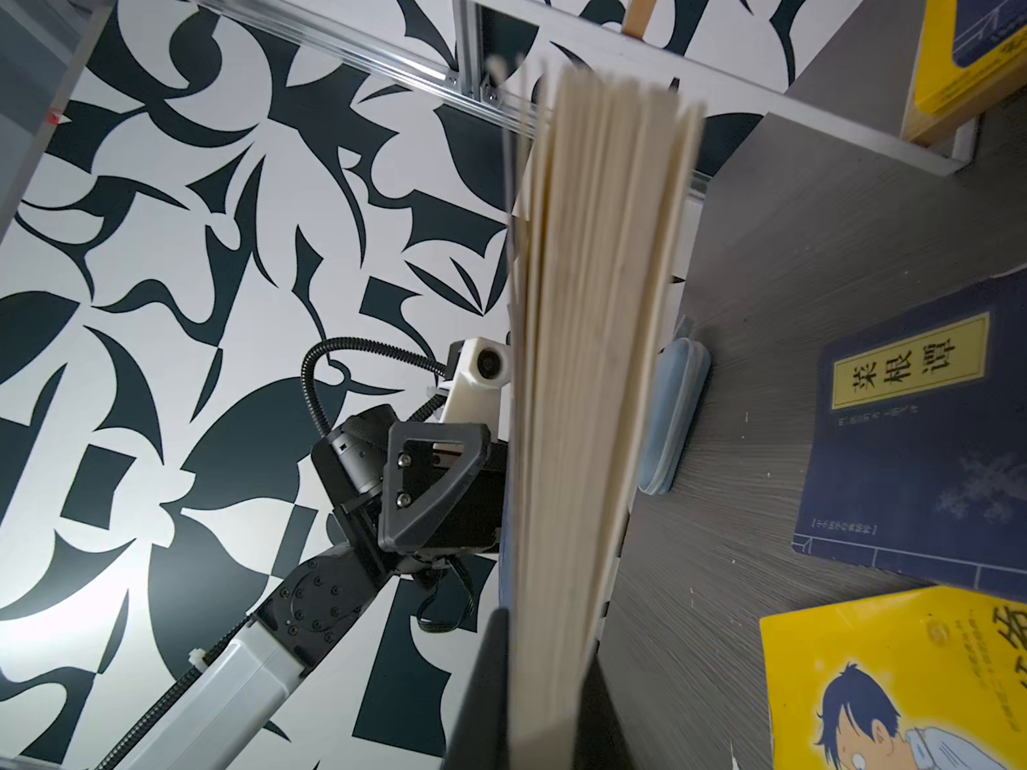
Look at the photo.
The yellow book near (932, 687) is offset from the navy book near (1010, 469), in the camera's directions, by 2.3cm to the left, 8.4cm down and 0.8cm forward.
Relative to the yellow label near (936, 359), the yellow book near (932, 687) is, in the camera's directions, 3.6cm to the left, 12.8cm down and 4.0cm back.
